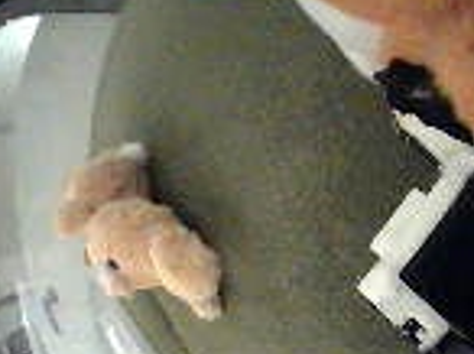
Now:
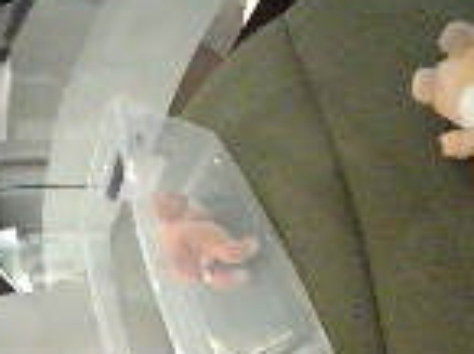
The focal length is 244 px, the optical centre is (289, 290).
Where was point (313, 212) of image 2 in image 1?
[144, 308]
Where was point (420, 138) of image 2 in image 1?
hidden
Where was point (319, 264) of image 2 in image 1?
[162, 343]
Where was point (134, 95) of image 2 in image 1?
hidden
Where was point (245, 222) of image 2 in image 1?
[109, 335]
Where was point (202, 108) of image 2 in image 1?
hidden
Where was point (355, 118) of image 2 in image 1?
hidden
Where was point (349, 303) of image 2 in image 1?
out of view
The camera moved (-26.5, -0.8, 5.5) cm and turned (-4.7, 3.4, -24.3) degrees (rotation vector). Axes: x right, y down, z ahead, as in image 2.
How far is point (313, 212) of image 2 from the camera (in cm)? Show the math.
In image 1: (144, 308)
Lens distortion: too large to triangulate
Depth ≈ 28.3 cm
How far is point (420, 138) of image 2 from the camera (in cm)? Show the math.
In image 1: hidden, so can't triangulate
Depth ≈ 19.3 cm
